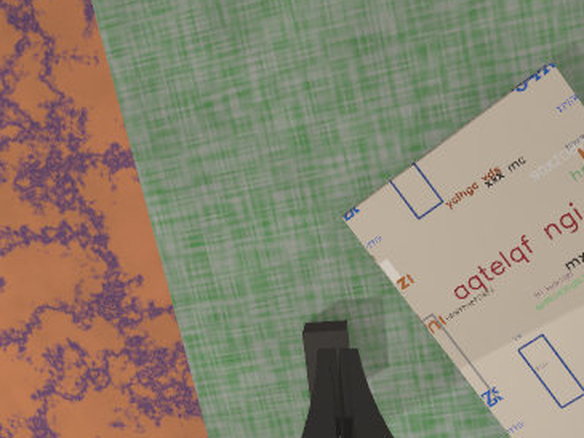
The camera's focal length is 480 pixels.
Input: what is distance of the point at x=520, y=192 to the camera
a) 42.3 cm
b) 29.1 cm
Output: b
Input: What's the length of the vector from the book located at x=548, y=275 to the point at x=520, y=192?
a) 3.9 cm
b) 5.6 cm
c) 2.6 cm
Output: b
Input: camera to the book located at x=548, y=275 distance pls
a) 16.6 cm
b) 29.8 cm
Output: b
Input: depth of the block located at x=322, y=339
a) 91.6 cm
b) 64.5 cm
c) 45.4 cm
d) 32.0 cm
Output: d
